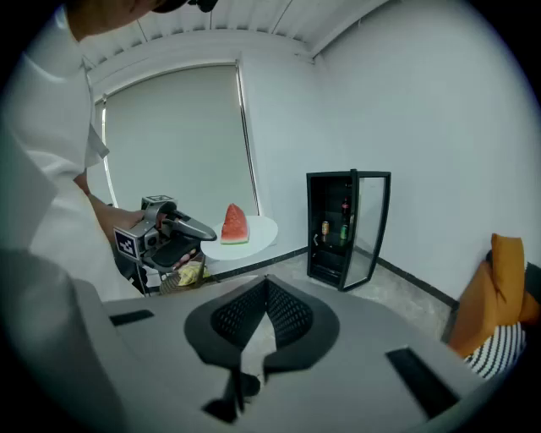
Find the difference in distance from the camera, the spot at pixel <286, 109> versus the spot at pixel <373, 270>. Round it.
Answer:
6 inches.
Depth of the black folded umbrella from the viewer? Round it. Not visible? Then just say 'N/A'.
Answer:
N/A
What depth would a depth sensor at the camera report for the fridge? Round it. Not visible? Then just say 'N/A'.
Answer:
It's roughly 43 inches from the lens.
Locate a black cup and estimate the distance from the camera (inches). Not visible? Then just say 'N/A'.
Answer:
N/A
